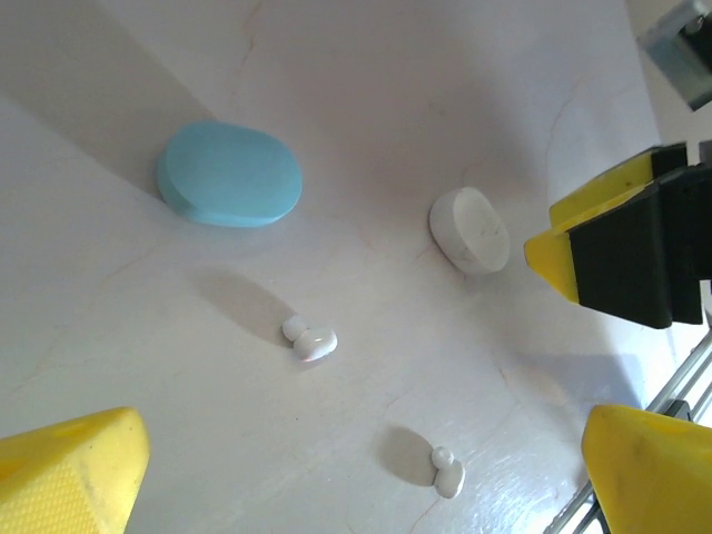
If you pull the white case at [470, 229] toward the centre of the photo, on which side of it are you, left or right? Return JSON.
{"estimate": "left"}
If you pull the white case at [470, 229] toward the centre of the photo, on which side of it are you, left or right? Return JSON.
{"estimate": "left"}
